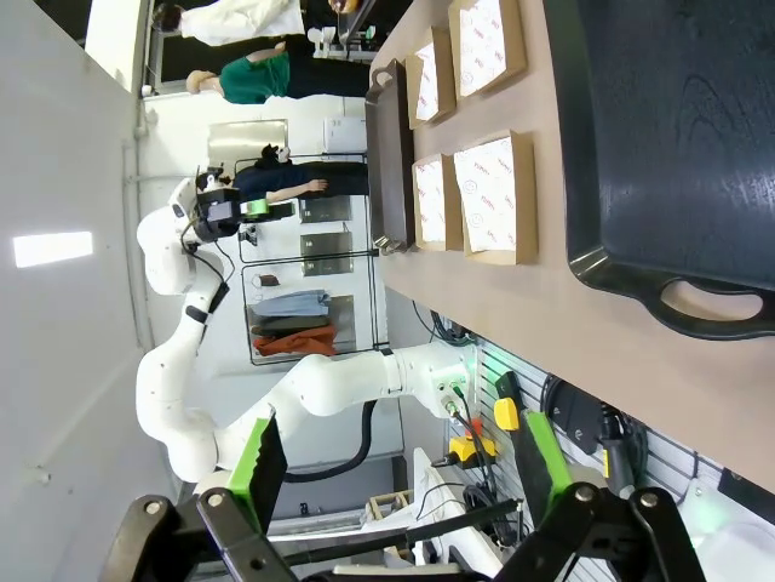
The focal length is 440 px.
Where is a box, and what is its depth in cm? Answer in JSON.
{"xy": [442, 218], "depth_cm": 65.5}
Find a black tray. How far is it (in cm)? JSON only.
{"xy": [666, 81], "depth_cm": 24.0}
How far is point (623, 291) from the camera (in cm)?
29.6
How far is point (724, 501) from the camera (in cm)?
33.2
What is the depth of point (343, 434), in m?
4.679
